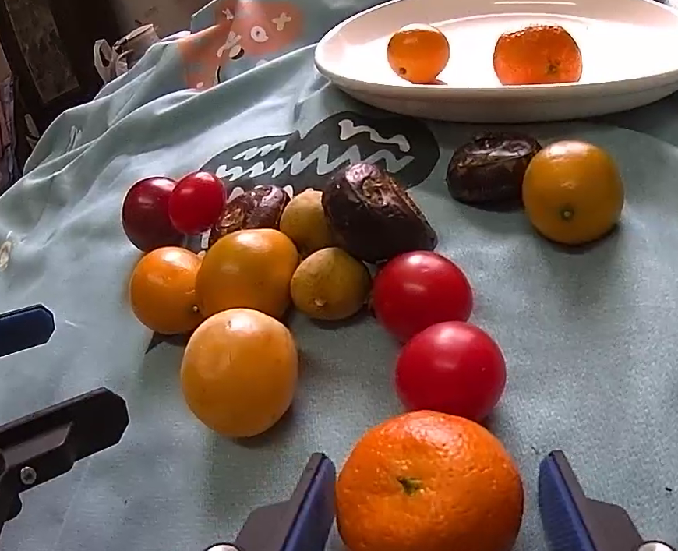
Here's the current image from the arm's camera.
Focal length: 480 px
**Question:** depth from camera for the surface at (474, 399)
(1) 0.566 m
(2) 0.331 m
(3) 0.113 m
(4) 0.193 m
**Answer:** (3)

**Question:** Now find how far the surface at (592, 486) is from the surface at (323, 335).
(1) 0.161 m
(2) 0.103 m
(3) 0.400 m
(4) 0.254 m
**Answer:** (2)

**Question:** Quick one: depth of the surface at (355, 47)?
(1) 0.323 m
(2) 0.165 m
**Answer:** (1)

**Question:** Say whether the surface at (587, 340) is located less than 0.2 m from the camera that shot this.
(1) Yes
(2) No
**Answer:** (1)

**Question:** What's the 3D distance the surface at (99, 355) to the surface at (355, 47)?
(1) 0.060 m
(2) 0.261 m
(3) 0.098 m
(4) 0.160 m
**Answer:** (2)

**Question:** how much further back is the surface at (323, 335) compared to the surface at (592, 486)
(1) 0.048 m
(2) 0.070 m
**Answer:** (2)

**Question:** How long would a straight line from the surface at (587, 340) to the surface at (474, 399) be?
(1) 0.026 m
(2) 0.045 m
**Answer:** (2)

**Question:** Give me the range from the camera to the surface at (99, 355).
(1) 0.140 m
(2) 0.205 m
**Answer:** (2)

